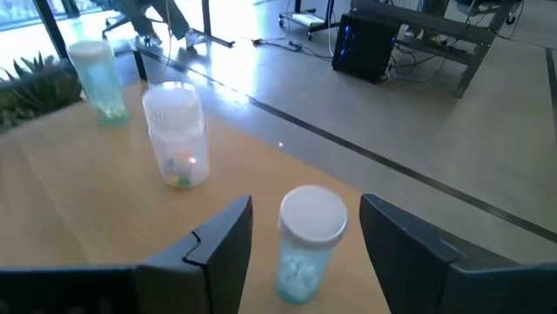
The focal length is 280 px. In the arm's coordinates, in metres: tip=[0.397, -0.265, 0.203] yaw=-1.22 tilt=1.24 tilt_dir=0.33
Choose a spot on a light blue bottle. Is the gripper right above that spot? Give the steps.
Light blue bottle: at (304, 254)
Spot straight below the gripper: (311, 205)
Error right in the picture ≈ -0.002 m
Error up in the picture ≈ -0.011 m
Picture right, in the arm's axes = (cos(yaw), sin(yaw)) = (cos(-1.22), sin(-1.22)) = (0.344, -0.939)
Picture up, in the arm's axes = (-sin(yaw), cos(yaw)) = (0.939, 0.344)
Move = error right × picture right + error up × picture up = -0.002 × (0.344, -0.939) + (-0.011) × (0.939, 0.344) = (-0.011, -0.002) m
Goal = tip + move = (0.397, -0.265) + (-0.011, -0.002) = (0.386, -0.267) m
Length of the move = √((-0.011)² + (-0.002)²) = 0.011 m
Lined up (within 0.02 m)? 0.011 < 0.02, so yes
